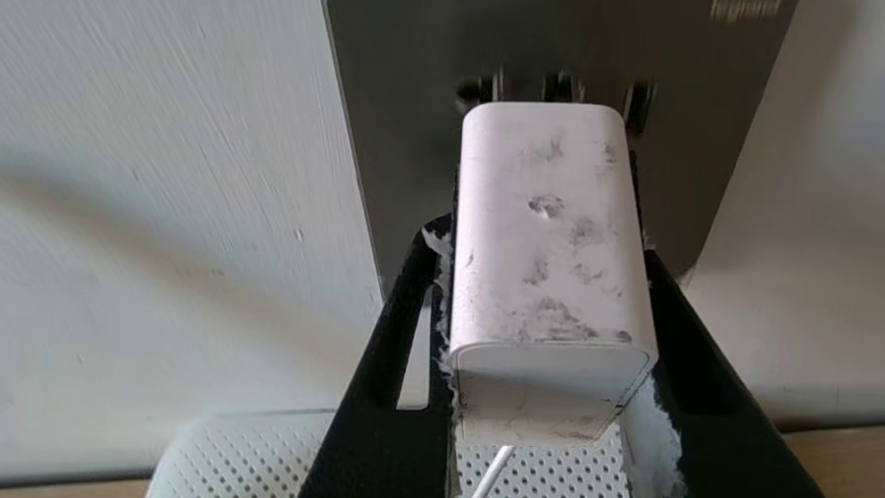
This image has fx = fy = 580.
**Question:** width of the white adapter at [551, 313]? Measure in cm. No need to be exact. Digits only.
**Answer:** 3

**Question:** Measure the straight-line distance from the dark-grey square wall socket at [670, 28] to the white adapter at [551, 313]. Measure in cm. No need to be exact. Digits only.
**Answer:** 6

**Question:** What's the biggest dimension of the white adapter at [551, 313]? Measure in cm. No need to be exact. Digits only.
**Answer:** 6

